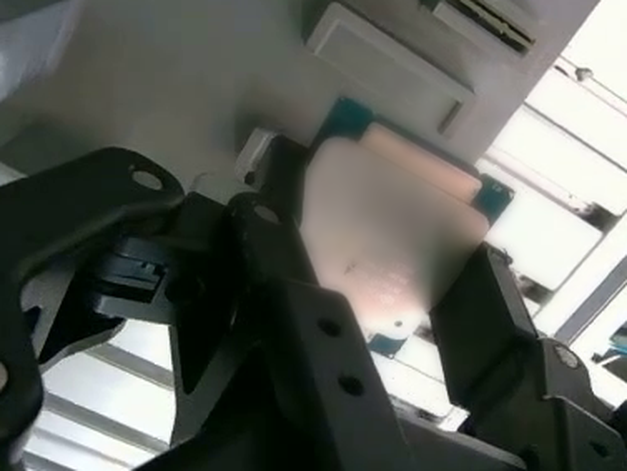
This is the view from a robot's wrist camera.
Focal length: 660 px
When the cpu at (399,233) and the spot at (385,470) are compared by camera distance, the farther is the cpu at (399,233).
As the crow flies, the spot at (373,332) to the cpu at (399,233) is 3 centimetres.
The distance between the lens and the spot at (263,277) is 9 centimetres.
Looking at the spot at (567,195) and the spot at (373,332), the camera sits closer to the spot at (373,332).
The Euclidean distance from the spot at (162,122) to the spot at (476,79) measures 11 centimetres.
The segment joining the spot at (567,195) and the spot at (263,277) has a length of 19 centimetres.
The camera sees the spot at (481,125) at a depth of 23 centimetres.
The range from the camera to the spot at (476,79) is 22 centimetres.
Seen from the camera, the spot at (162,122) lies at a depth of 23 centimetres.
